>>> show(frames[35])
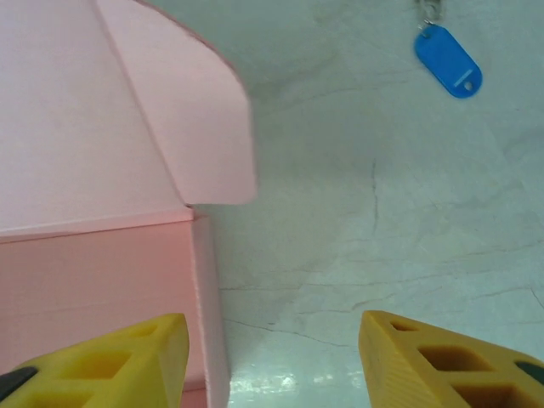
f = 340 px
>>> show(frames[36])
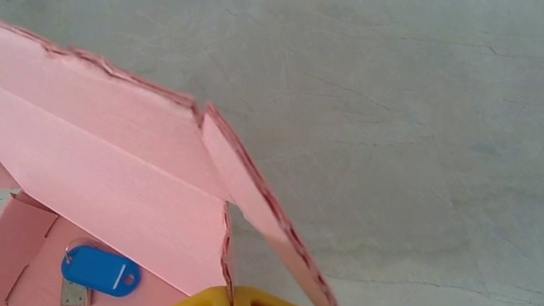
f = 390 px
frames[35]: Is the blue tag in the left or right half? right
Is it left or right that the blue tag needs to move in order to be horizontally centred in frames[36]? right
